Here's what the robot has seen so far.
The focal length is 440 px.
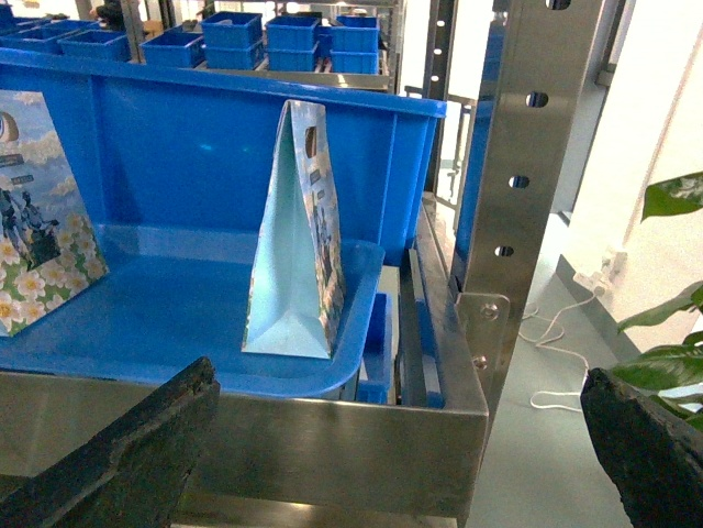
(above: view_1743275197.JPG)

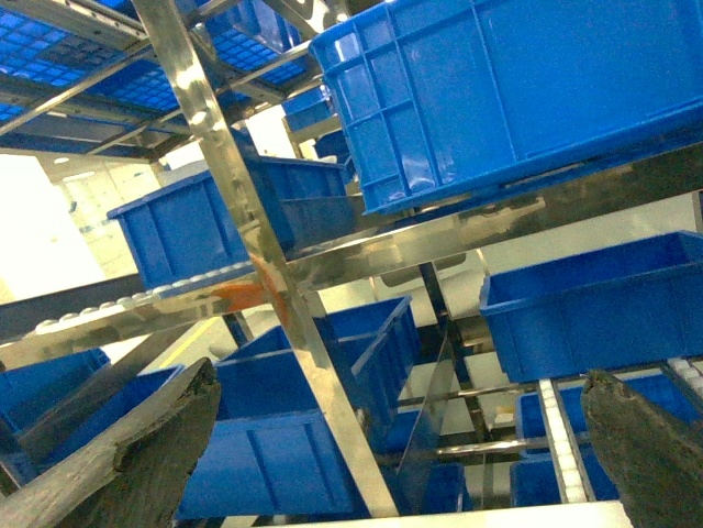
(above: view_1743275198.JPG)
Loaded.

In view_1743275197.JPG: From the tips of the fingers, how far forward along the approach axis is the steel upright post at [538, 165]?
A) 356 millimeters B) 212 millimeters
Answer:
B
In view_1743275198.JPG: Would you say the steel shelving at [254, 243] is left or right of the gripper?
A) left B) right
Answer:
A
